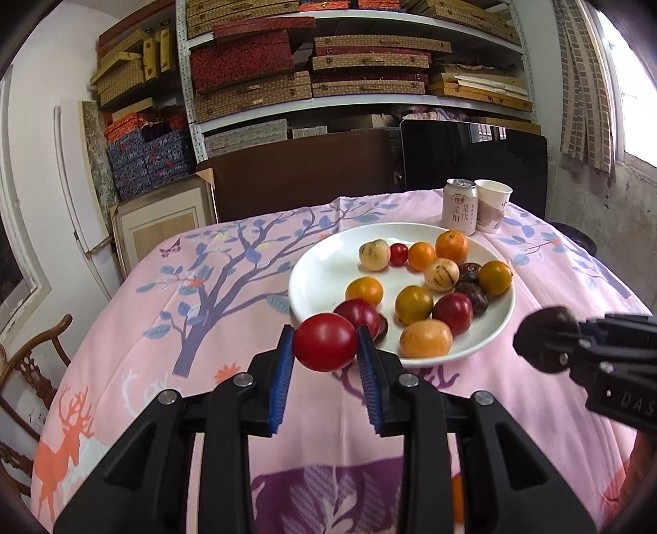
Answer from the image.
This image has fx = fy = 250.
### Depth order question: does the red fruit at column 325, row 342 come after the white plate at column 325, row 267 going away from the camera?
nope

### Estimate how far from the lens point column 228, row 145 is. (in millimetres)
It's about 1017 millimetres away.

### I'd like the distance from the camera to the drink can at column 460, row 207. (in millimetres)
Depth: 361 millimetres.

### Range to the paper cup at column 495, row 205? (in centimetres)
Roughly 34.7 centimetres from the viewpoint.

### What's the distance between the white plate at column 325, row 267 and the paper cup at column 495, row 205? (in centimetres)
Straight line: 30.9 centimetres.

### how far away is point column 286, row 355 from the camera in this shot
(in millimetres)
Depth: 99 millimetres.

